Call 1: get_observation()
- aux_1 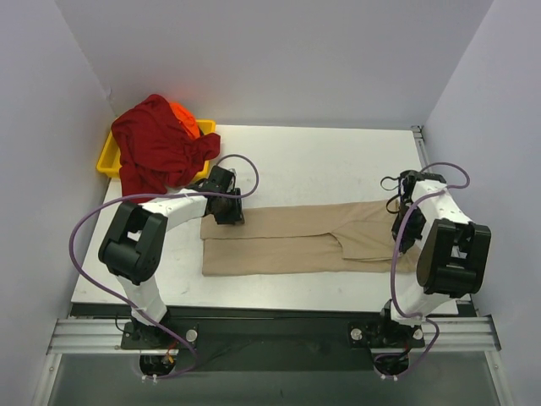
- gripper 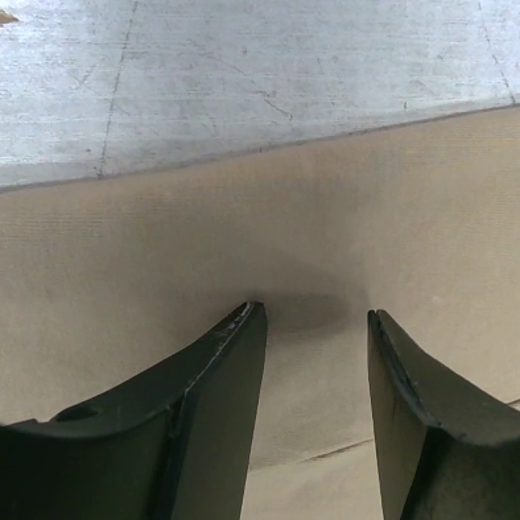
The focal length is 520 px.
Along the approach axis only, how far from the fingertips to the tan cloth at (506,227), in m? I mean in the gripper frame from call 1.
approximately 0.032 m
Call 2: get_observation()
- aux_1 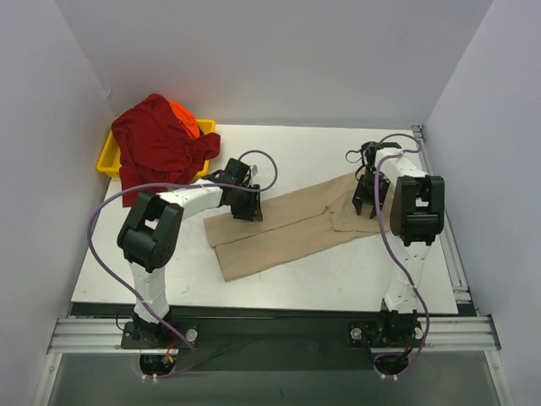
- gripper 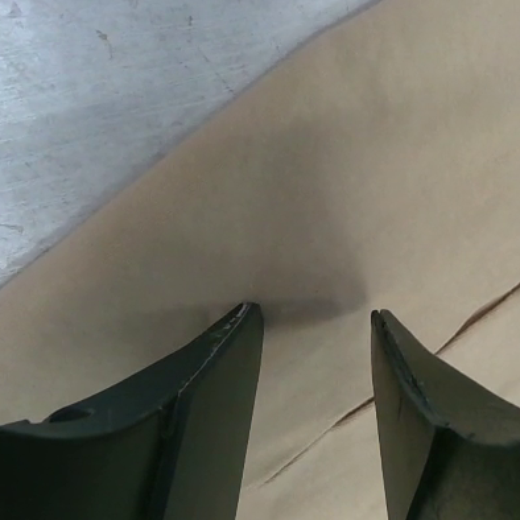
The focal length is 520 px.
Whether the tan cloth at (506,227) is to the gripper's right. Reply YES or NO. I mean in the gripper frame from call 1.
YES
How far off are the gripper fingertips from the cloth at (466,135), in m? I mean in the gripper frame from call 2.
approximately 0.072 m
